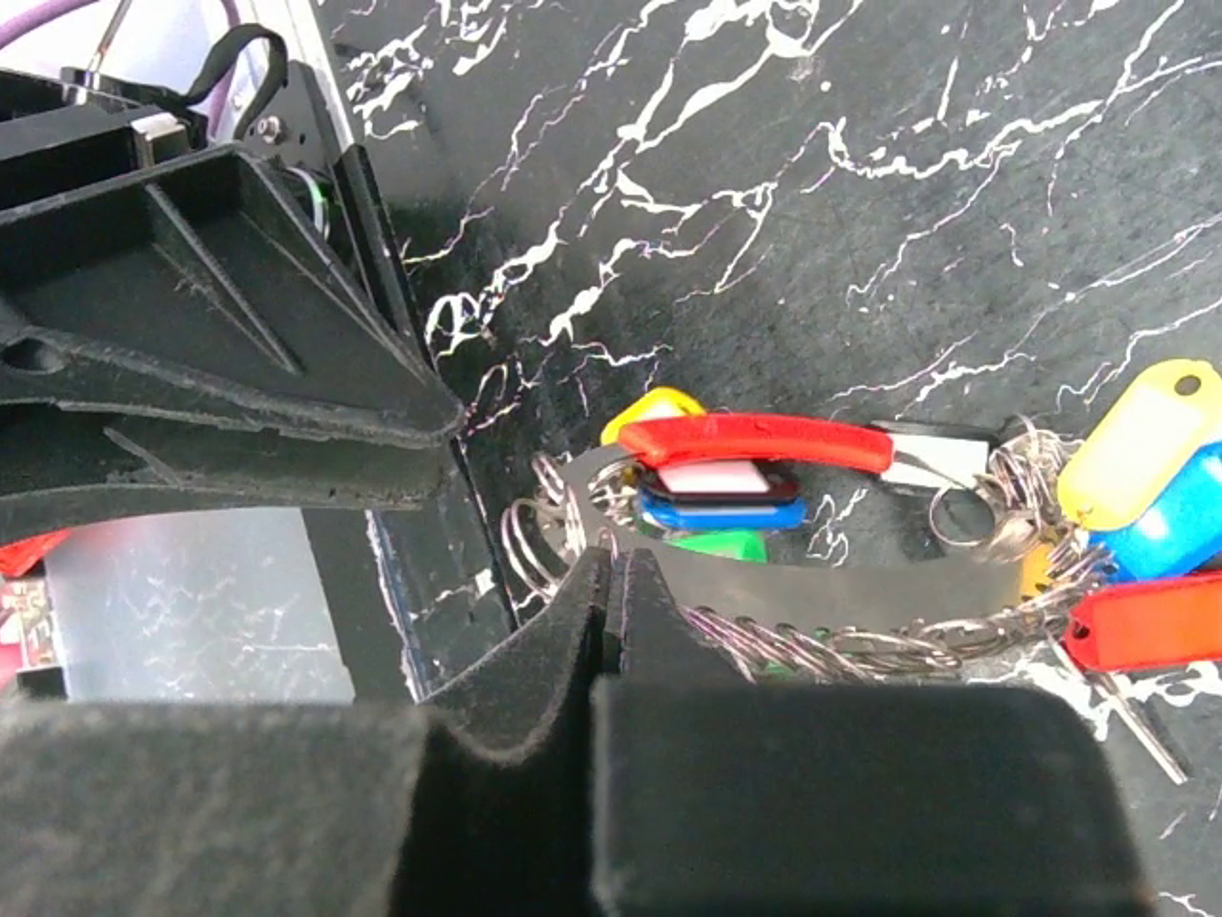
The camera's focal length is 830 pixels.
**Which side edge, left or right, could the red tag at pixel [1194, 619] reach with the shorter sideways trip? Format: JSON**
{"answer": "right"}

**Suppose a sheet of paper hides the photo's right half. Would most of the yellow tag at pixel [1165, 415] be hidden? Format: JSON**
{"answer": "yes"}

